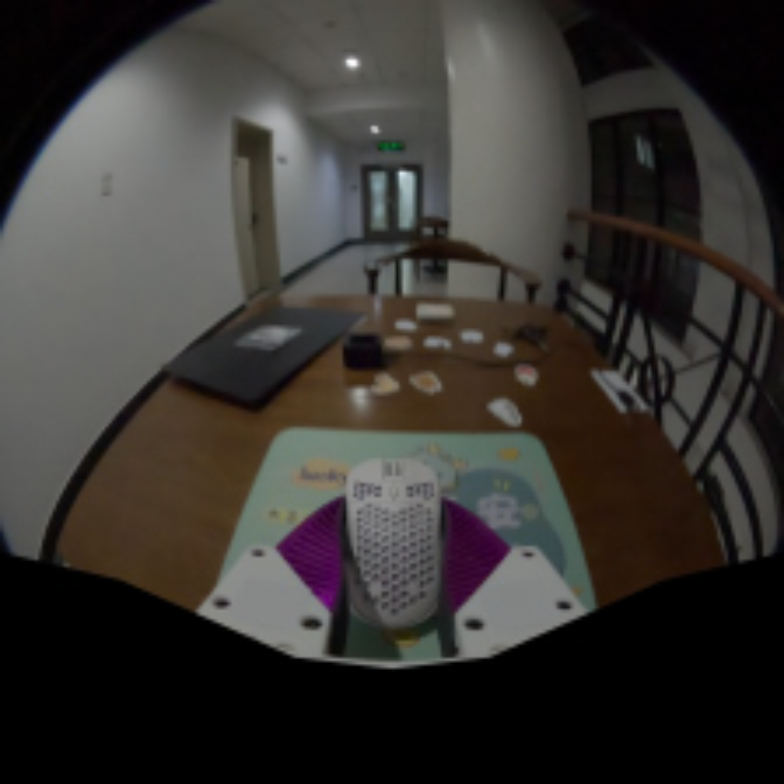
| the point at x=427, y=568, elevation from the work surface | 0.057 metres |
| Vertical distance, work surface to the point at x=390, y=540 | 0.067 metres |
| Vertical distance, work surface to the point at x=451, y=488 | 0.000 metres |
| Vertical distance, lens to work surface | 0.206 metres |
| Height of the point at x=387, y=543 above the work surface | 0.066 metres |
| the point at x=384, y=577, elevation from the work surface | 0.054 metres |
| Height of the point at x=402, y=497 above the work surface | 0.077 metres |
